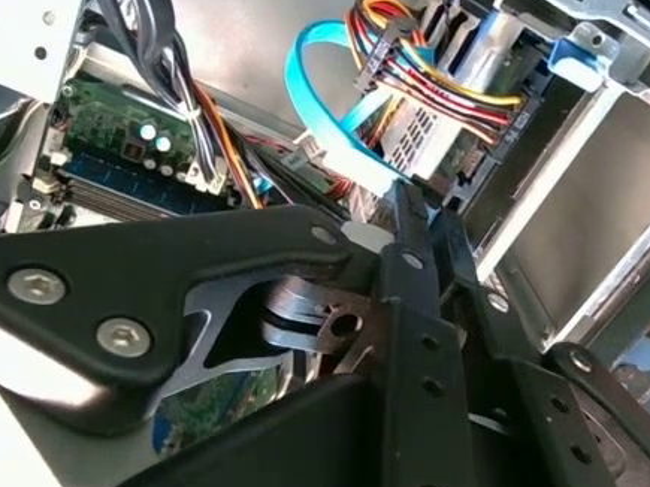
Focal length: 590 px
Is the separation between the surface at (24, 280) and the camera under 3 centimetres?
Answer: no
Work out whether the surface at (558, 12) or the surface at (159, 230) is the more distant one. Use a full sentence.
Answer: Of the surface at (558, 12) and the surface at (159, 230), the more distant from the viewpoint is the surface at (558, 12).
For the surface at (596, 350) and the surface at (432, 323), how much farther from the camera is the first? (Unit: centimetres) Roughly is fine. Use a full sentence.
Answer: The surface at (596, 350) is farther from the camera than the surface at (432, 323) by 12 centimetres.
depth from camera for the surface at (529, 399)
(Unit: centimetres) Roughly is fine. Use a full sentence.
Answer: Along the camera's viewing axis, the surface at (529, 399) is 9 centimetres out.
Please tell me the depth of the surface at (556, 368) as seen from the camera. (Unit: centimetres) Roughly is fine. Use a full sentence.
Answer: The distance between the lens and the surface at (556, 368) is 11 centimetres.
